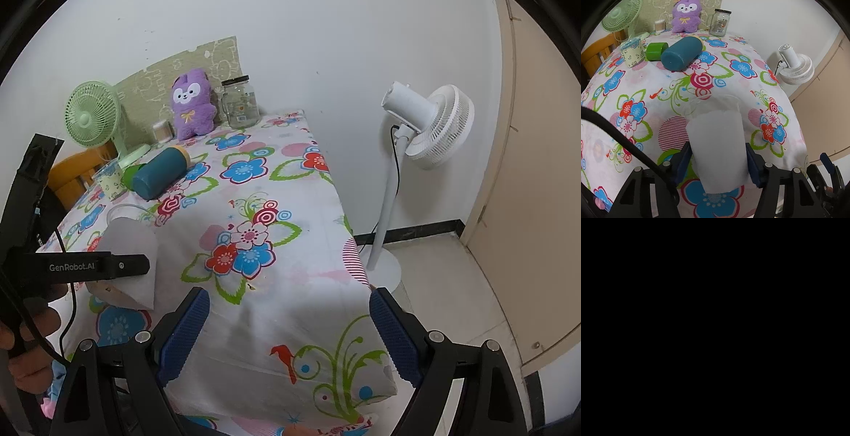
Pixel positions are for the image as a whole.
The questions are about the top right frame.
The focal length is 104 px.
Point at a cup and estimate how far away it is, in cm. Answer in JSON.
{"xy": [718, 147], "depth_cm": 8.9}
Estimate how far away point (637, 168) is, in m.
0.062
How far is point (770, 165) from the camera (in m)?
0.072
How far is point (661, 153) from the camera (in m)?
0.124
